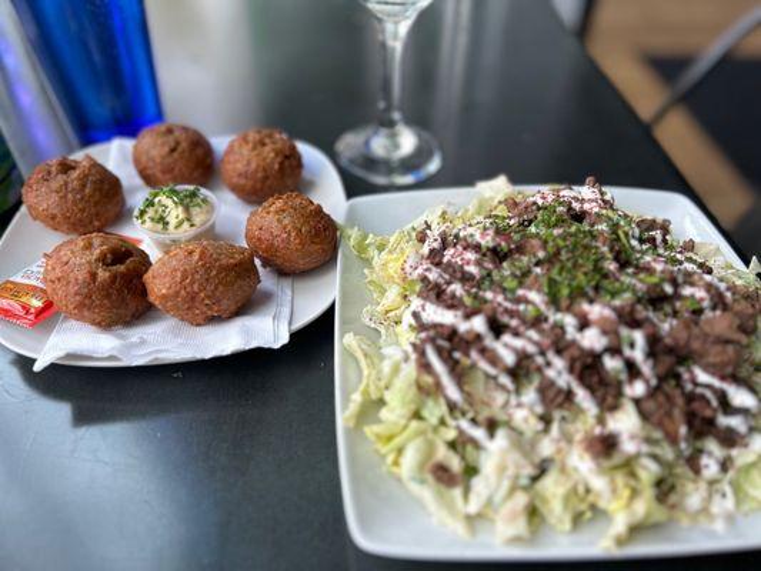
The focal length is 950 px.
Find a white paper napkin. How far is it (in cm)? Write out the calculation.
Location: (163, 326)
Edge pixels: (34, 363), (289, 277)
Span in the image = √((289 - 34)² + (363 - 277)²) = 269 px
Real span ≈ 14.6 cm
Distance = focal length × real span / span in the image = 950 × 14.6 / 269 = 51.6 cm
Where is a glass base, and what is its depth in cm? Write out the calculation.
Location: (389, 154)
Edge pixels: (336, 150), (440, 159)
Span in the image = √((440 - 336)² + (159 - 150)²) = 104 px
Real span ≈ 7.7 cm
Distance = focal length × real span / span in the image = 950 × 7.7 / 104 = 70.3 cm
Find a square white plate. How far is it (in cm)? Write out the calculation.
Location: (387, 496)
Edge pixels: (347, 204), (584, 558)
Span in the image = √((584 - 347)² + (558 - 204)²) = 426 px
Real span ≈ 19.4 cm
Distance = focal length × real span / span in the image = 950 × 19.4 / 426 = 43.3 cm
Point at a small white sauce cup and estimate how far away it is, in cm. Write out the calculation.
Location: (187, 234)
Edge pixels: (146, 237), (219, 206)
Span in the image = √((219 - 146)² + (237 - 206)²) = 79 px
Real span ≈ 4.7 cm
Distance = focal length × real span / span in the image = 950 × 4.7 / 79 = 56.5 cm
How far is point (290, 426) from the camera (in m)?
0.50
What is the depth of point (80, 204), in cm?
57.1
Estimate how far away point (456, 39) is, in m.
0.85
